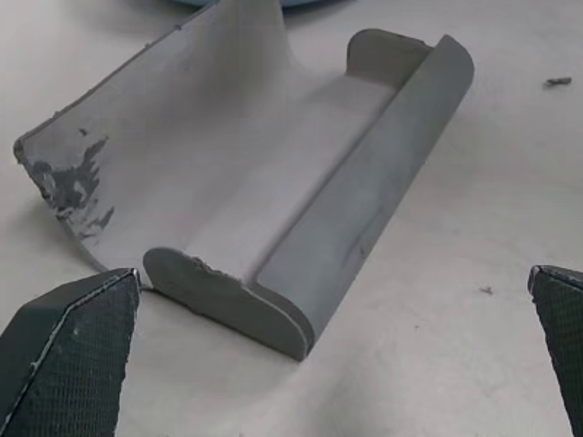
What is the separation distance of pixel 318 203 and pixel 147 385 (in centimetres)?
7.5

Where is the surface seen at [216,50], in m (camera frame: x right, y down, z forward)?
(-0.032, -0.071, 0.245)

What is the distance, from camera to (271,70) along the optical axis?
11.03 inches

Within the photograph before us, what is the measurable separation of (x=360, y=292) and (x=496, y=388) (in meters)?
0.05

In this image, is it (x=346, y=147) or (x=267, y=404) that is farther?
(x=346, y=147)

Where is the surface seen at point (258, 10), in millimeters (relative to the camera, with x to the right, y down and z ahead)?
(-15, -93, 262)

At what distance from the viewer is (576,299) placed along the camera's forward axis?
0.09 meters

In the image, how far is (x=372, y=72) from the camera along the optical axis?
27.4cm

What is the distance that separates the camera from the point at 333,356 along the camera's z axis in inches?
6.77

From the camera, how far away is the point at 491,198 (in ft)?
0.71

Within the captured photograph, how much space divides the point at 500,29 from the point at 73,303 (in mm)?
297

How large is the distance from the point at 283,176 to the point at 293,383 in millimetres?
92

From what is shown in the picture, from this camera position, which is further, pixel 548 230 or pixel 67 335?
pixel 548 230

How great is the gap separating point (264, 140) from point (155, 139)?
50 millimetres

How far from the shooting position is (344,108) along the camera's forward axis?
0.26m

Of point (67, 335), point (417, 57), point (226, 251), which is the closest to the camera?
point (67, 335)

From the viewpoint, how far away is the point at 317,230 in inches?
6.64

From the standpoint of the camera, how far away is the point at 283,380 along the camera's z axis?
0.547 feet

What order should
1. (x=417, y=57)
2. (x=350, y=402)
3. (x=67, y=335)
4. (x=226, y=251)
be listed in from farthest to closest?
(x=417, y=57) → (x=226, y=251) → (x=350, y=402) → (x=67, y=335)

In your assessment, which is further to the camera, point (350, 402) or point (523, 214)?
point (523, 214)

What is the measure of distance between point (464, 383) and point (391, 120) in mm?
91

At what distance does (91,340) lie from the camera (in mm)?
79

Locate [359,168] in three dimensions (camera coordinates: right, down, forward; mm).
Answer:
(22, -16, 186)
